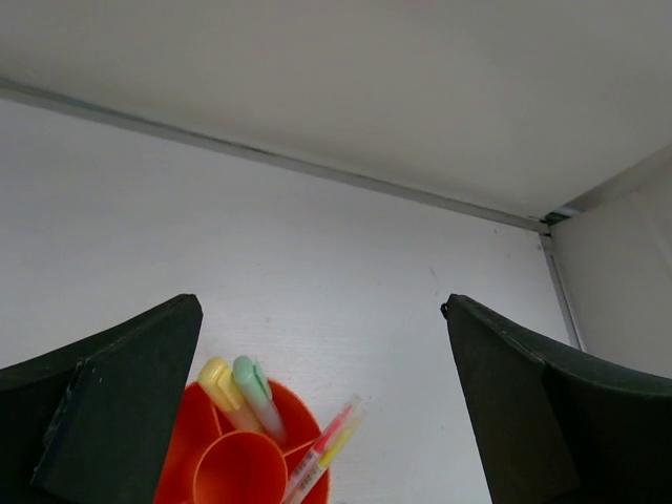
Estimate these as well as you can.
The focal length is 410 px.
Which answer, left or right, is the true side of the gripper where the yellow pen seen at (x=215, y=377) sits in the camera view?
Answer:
Left.
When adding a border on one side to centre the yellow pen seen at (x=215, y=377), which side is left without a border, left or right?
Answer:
Right.
